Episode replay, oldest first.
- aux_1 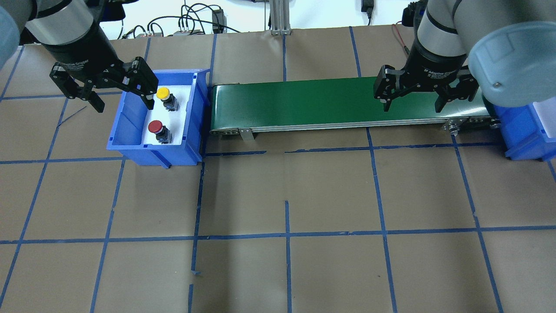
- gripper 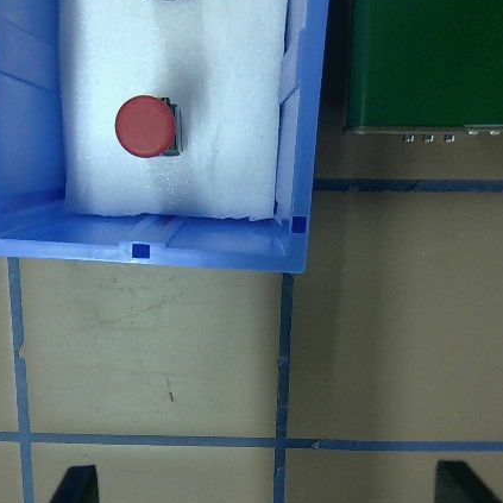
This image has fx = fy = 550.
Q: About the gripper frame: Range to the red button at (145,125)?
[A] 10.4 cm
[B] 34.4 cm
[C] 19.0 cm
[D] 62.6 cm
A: [B]
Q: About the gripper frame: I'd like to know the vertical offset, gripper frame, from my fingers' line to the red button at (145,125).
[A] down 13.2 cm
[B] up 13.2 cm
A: [B]
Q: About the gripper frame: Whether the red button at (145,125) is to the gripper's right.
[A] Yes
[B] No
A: [B]
